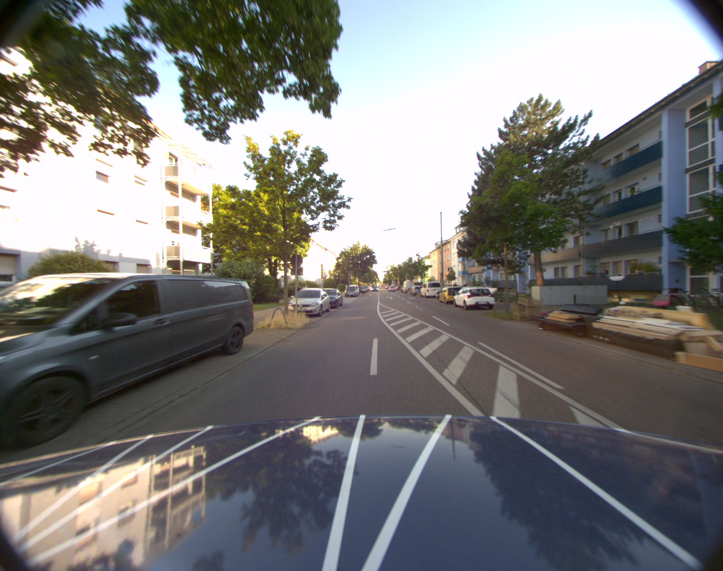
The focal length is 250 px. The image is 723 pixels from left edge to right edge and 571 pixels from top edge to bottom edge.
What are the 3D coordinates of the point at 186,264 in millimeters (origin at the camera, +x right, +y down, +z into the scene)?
(-13665, -1861, 19644)

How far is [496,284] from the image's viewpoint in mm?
34881

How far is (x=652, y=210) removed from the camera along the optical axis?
17.2 meters

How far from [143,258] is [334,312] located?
12.5 metres

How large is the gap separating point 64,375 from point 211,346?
7.95 ft

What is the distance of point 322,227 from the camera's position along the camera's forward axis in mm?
11073

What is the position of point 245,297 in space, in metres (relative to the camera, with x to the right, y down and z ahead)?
(-3.08, 0.22, 6.63)

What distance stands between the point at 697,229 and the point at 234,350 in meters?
16.7

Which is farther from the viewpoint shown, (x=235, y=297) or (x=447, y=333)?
(x=447, y=333)

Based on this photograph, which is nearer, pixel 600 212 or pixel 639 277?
pixel 639 277

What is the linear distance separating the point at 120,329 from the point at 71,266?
1179cm

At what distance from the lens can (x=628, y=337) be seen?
5.98 meters

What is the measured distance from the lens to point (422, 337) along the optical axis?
7974mm

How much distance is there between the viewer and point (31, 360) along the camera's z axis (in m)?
2.60

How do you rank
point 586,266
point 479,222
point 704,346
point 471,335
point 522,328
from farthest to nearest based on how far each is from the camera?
point 586,266 > point 479,222 > point 522,328 > point 471,335 > point 704,346

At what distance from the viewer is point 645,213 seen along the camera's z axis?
17630 mm

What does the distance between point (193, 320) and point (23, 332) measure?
79.9 inches

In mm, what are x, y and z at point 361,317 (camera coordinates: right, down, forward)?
(-54, 1543, 13620)

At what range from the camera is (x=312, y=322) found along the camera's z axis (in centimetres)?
1213

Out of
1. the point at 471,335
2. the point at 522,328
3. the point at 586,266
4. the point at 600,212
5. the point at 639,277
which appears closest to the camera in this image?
the point at 471,335

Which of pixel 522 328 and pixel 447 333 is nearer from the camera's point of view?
pixel 447 333

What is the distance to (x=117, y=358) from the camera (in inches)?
133

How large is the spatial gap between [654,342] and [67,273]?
743 inches
